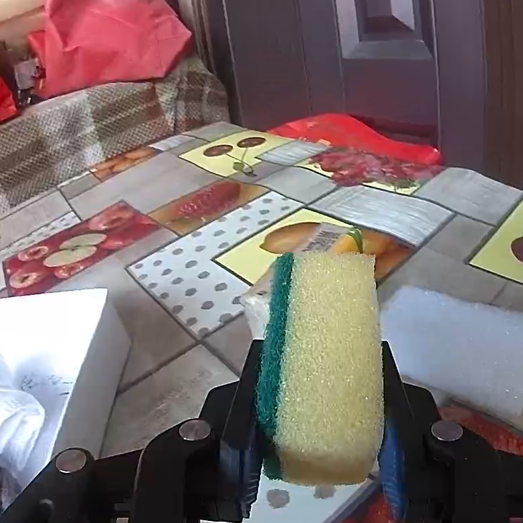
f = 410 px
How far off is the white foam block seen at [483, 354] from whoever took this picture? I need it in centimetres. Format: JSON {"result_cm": 17.6}
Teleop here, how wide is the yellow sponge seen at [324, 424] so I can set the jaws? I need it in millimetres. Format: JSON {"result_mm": 28}
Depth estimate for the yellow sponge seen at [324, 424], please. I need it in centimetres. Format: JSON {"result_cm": 8.4}
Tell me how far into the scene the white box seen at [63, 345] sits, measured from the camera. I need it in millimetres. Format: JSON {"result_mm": 219}
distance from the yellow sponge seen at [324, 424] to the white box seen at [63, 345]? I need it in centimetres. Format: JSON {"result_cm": 21.0}
